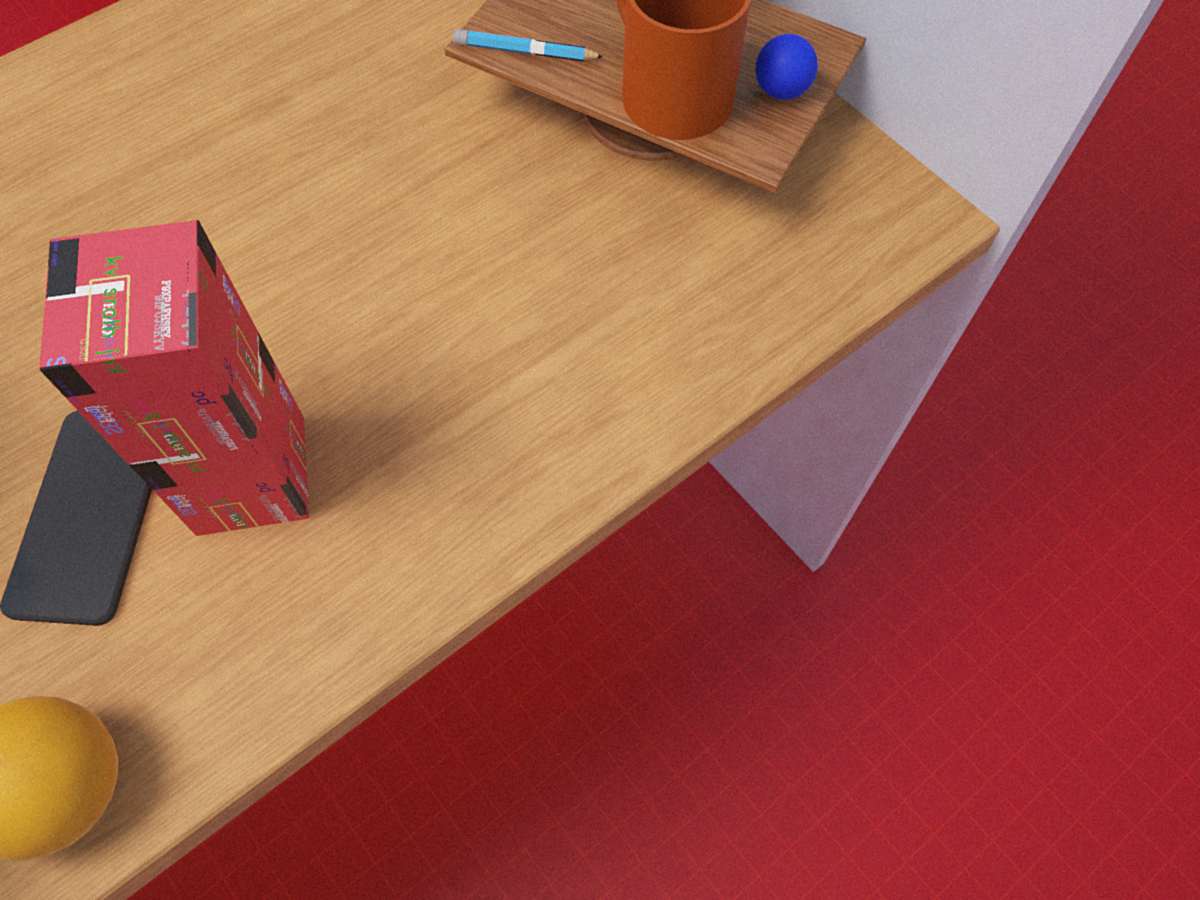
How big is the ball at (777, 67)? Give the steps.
Real size ≈ 4.2 cm
Edge pixels: (755, 67), (817, 67)
Apparent size = 817 − 755 = 62 px
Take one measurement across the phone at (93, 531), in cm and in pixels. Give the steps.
Real size ≈ 7.1 cm
Edge pixels: (32, 511), (135, 546)
Apparent size = √((135 − 32)² + (546 − 511)²) = 109 px
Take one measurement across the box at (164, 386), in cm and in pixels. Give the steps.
Real size ≈ 10.3 cm
Edge pixels: (92, 425), (259, 336)
Apparent size = √((259 − 92)² + (425 − 336)²) = 189 px
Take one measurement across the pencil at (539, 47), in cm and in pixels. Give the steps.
Real size ≈ 10.9 cm
Edge pixels: (453, 36), (601, 56)
Apparent size = √((601 − 453)² + (56 − 36)²) = 149 px
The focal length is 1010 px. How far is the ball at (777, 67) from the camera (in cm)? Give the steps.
Distance = focal length × real size / apparent size = 1010 × 4.2 / 62 = 68.4 cm
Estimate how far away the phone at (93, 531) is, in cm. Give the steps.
Distance = focal length × real size / apparent size = 1010 × 7.1 / 109 = 65.8 cm
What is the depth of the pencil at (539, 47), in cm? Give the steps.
Distance = focal length × real size / apparent size = 1010 × 10.9 / 149 = 73.9 cm
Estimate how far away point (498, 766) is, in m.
1.281
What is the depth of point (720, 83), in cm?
66.3
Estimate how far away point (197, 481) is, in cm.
56.9
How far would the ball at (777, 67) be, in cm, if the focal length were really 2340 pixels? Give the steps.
Distance = focal length × real size / apparent size = 2340 × 4.2 / 62 = 158.5 cm
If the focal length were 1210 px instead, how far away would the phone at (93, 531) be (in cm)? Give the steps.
Distance = focal length × real size / apparent size = 1210 × 7.1 / 109 = 78.8 cm
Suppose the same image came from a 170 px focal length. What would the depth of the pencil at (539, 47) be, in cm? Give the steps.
Distance = focal length × real size / apparent size = 170 × 10.9 / 149 = 12.4 cm
